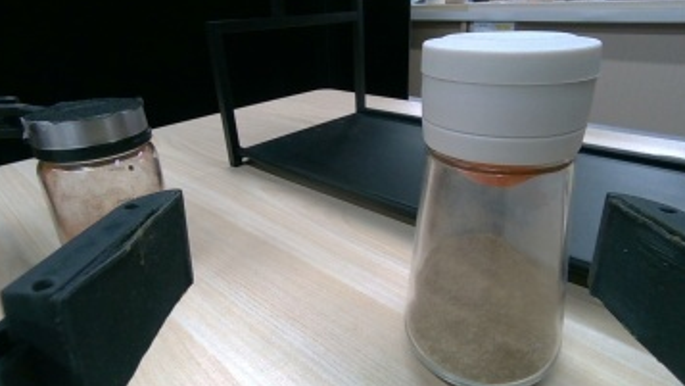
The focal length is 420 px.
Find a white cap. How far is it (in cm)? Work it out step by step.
Pixel: (509, 79)
Endpoints: (423, 97), (591, 97)
Size in the image = 591 − 423 = 168 px
Actual size ≈ 5.5 cm
Depth = focal length × actual size / size in the image = 420 × 5.5 / 168 = 13.8 cm
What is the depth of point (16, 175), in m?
0.422
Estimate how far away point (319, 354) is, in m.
0.193
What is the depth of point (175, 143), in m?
0.492
